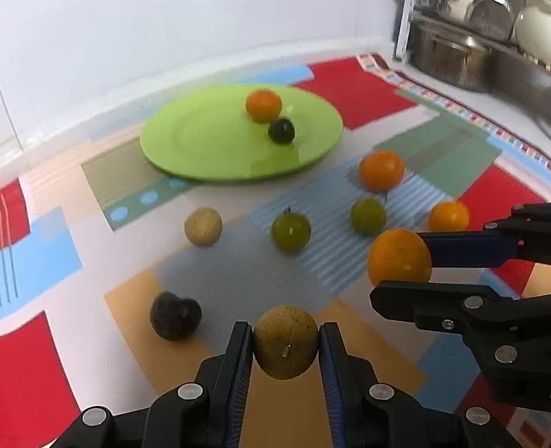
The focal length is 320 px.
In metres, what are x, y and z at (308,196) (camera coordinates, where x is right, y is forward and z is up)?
(0.029, 0.275, 0.024)

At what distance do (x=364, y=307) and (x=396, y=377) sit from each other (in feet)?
0.169

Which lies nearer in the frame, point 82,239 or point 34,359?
point 34,359

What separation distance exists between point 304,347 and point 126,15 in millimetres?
388

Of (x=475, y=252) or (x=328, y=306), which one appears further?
(x=328, y=306)

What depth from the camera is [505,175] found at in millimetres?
320

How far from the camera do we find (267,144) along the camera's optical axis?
1.073 ft

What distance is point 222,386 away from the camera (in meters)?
0.080

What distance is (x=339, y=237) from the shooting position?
24.1 centimetres

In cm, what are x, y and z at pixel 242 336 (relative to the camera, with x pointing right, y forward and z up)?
(-1.2, 10.9, -4.0)

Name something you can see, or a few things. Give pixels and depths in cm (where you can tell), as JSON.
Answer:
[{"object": "patterned mat", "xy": [7, 377]}, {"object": "brown fruit", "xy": [287, 349], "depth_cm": 10.8}]

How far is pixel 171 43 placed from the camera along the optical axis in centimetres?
35.0

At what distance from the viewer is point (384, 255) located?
5.57 inches

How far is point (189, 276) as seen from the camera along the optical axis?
21.5cm

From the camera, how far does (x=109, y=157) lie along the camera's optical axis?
32.5cm

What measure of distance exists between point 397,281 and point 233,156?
224mm

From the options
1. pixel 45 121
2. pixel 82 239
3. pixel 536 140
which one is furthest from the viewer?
pixel 536 140

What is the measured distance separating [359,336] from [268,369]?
0.301ft
